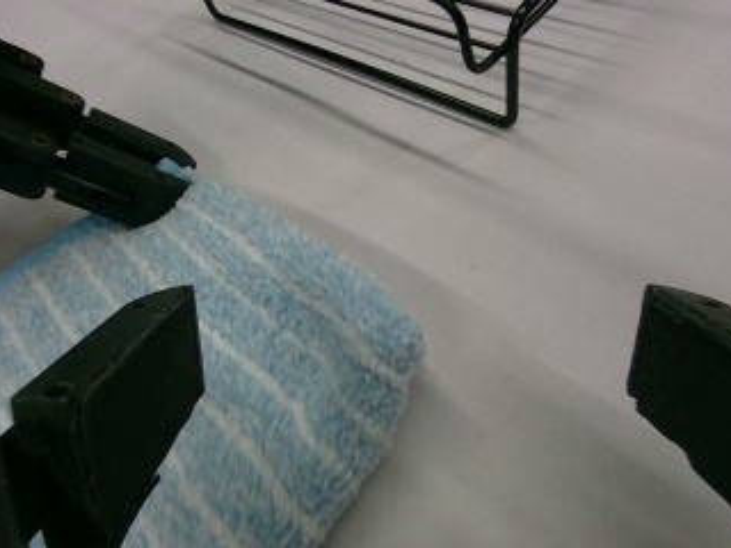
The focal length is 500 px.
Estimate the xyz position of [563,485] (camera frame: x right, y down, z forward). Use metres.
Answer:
(0.047, 0.050, 0.116)

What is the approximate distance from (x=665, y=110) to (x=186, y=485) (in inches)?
7.58

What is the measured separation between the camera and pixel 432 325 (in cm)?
14.7

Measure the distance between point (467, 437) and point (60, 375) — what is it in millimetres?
96

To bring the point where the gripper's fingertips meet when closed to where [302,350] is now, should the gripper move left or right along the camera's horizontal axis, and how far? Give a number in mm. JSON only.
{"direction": "left", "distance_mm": 26}

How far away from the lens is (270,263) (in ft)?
0.488

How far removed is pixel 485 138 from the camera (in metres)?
0.186

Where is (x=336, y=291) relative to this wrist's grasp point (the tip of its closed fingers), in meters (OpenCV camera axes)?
(-0.017, -0.002, 0.023)

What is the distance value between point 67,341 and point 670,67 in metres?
0.229

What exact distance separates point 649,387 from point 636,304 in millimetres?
57

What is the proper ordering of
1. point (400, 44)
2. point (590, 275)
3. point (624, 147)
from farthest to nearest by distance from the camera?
point (400, 44)
point (624, 147)
point (590, 275)

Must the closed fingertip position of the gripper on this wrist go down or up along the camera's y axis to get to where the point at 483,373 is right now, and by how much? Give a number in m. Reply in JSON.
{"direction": "down", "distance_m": 0.021}

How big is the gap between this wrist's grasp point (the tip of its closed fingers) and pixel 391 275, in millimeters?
49

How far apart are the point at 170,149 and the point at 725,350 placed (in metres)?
0.183

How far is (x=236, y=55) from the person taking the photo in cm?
25.9

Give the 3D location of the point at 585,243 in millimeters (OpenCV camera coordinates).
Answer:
(67, -9, 151)

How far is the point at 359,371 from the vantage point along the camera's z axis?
12.3cm

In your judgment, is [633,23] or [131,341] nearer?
[131,341]

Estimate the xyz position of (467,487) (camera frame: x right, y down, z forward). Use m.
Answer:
(0.025, 0.052, 0.121)

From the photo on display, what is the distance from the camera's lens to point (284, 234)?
0.503 feet

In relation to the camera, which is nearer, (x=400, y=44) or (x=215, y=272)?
(x=215, y=272)

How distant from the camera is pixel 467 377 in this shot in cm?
13.6

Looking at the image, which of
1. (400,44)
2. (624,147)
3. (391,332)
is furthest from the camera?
(400,44)

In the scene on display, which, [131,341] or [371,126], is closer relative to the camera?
[131,341]

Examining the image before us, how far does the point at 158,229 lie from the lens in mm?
173

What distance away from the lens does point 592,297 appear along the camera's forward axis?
0.140 metres

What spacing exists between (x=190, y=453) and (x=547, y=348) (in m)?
0.098
